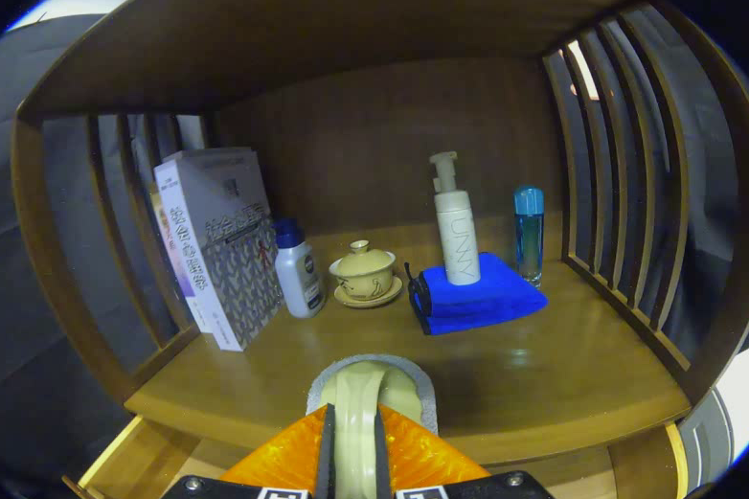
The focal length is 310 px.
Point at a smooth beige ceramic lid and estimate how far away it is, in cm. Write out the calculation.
Location: (366, 260)
Edge pixels: (341, 259), (391, 255)
Size in the image = √((391 - 341)² + (259 - 255)²) = 50 px
Physical size ≈ 6.1 cm
Distance from the camera = focal length × physical size / size in the image = 310 × 6.1 / 50 = 37.8 cm
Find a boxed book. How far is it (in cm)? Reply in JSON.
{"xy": [209, 179], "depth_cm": 29.8}
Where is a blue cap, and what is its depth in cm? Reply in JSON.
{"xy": [528, 195], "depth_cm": 29.9}
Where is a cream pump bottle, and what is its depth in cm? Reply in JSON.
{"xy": [455, 222], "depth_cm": 34.8}
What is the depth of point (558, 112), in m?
0.290
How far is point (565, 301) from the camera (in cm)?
30.4
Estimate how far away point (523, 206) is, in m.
0.308
